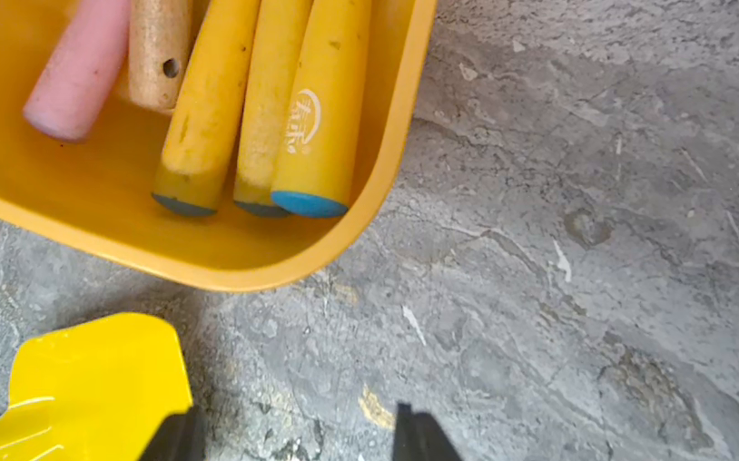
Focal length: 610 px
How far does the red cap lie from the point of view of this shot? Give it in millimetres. This photo doesn't show any red cap.
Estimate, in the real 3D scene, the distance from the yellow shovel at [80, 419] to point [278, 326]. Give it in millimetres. 88 mm
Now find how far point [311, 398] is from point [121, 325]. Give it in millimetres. 74 mm
